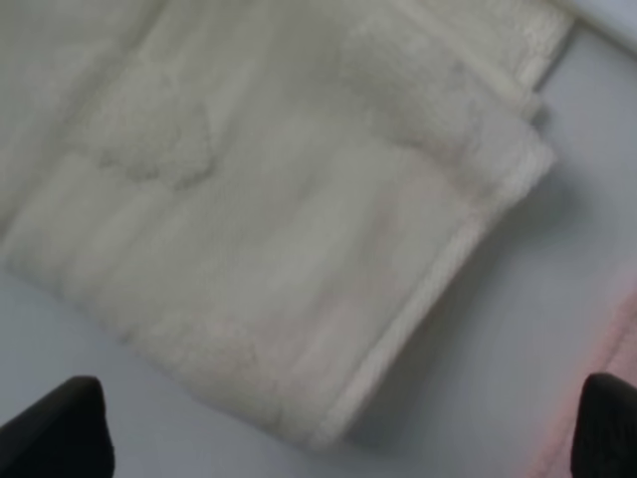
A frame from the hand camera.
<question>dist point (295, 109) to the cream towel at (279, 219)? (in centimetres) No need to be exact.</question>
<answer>3 centimetres.</answer>
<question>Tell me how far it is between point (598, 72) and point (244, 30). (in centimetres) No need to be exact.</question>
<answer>9 centimetres.</answer>
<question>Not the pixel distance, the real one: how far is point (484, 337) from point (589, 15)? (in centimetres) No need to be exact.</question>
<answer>9 centimetres.</answer>
